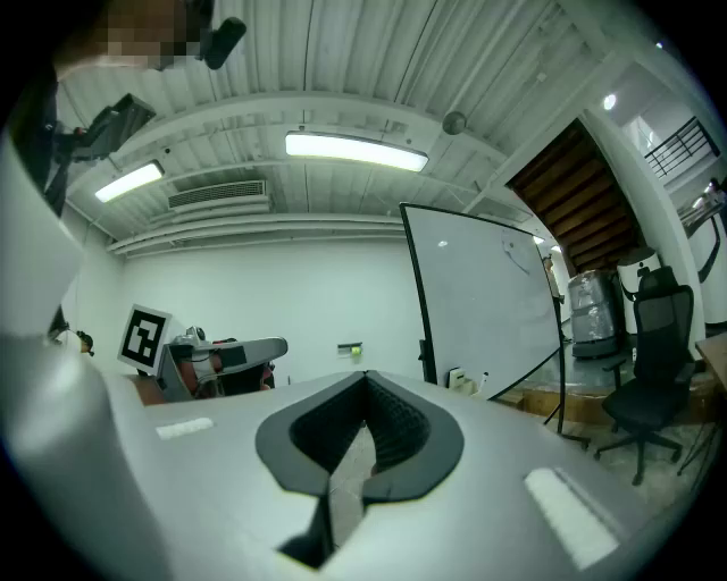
Operator: Given point 398,292 and point 292,141, return the one closer to the camera.
Robot: point 292,141
Operator: What's the distance to the whiteboard from the camera position in m? Number only. (Use 'none' if it's out of view.)
Robot: 0.66
Operator: In the actual world, point 342,363 is how far from point 349,211 in m? Number only.
Robot: 2.06
